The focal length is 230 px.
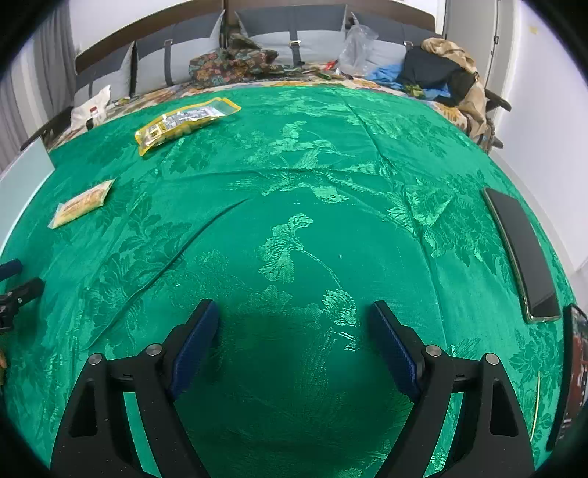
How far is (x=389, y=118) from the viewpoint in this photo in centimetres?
30.5

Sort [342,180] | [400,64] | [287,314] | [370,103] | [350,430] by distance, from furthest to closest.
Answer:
[400,64]
[370,103]
[342,180]
[287,314]
[350,430]

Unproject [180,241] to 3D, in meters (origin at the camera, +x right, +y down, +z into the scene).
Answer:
(-0.080, -0.002, 0.151)

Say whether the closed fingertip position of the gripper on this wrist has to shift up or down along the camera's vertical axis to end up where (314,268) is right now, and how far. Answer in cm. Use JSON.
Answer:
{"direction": "up", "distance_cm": 2.2}

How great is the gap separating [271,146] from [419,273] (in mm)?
191

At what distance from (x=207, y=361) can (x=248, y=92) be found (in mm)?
467

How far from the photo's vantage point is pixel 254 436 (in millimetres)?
80

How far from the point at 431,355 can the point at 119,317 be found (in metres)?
0.17

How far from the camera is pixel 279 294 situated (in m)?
0.13

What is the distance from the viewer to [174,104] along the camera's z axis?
0.38m

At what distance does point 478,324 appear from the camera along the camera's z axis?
10.8 cm

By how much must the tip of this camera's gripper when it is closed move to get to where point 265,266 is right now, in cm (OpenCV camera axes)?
(-1.7, -2.3, 1.1)

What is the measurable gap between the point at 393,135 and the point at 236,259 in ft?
0.86

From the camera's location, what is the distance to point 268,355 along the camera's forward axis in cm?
10.7

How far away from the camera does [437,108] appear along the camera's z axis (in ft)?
2.19

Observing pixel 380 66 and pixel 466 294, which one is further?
pixel 380 66

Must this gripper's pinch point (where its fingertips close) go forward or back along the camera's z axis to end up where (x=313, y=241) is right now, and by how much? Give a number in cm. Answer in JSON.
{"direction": "forward", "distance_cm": 2.2}

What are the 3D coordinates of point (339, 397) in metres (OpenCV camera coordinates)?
(0.024, 0.075, 0.092)

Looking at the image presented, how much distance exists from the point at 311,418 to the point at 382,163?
228 millimetres

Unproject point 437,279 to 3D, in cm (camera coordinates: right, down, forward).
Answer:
(10.0, 2.4, 13.1)

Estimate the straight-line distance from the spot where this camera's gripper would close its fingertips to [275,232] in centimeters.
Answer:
5.4

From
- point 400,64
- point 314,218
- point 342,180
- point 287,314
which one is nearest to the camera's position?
point 287,314

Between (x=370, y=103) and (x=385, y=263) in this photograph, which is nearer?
(x=385, y=263)

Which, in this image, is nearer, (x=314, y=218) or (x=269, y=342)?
(x=269, y=342)

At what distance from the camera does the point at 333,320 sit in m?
0.12

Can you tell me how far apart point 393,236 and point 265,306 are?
0.335 feet

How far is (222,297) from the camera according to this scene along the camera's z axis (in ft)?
0.42
